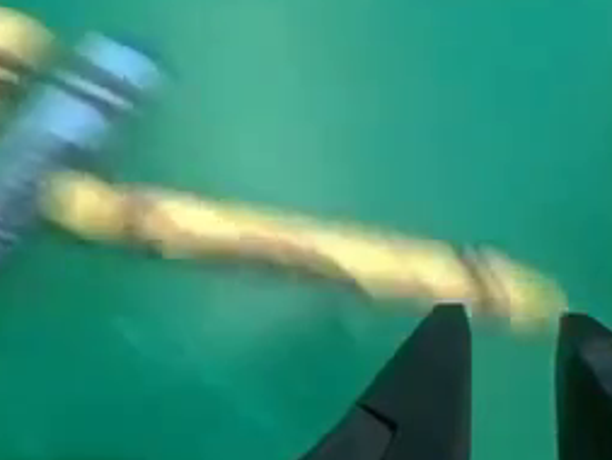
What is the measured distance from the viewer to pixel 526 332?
17.7 centimetres

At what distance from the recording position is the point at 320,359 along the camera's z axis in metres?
0.173

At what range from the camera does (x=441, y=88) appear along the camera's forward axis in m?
0.172

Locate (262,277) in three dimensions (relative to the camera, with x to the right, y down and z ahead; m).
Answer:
(-0.008, 0.010, 0.173)

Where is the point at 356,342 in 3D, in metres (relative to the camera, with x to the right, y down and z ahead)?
(0.012, 0.025, 0.175)

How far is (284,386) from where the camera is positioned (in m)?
0.171

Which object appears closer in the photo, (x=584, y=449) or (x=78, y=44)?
(x=584, y=449)

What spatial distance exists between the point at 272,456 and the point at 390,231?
53mm

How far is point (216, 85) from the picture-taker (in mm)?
171

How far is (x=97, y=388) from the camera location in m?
0.162

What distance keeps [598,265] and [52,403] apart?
0.391 feet

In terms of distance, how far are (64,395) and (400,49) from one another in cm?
9.8

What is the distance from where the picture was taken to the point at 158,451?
0.534 feet

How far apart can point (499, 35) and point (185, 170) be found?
0.245ft

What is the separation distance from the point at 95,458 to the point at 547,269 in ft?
0.336

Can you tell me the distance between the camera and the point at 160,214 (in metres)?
0.167

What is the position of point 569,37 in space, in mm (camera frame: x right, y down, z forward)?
(61, -44, 173)

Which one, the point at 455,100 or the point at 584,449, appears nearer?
the point at 584,449

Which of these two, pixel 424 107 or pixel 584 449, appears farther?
pixel 424 107

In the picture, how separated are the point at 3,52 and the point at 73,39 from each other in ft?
0.043

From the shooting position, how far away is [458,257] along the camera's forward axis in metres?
0.175
